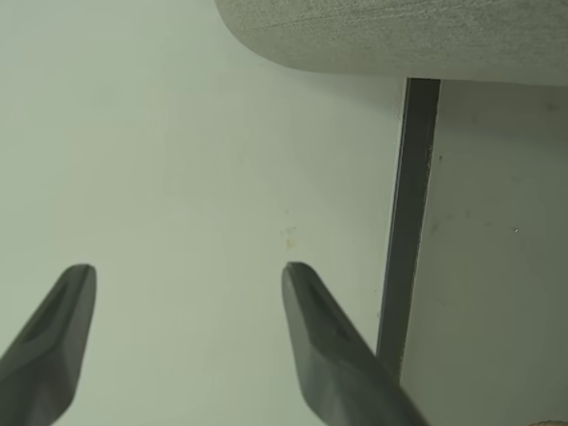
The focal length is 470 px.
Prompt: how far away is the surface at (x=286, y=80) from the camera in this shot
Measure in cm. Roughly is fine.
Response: 57cm

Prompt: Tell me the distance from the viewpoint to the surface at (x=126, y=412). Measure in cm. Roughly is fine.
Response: 65cm

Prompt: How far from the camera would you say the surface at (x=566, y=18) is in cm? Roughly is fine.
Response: 15cm

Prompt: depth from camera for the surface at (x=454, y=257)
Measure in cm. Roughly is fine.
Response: 66cm

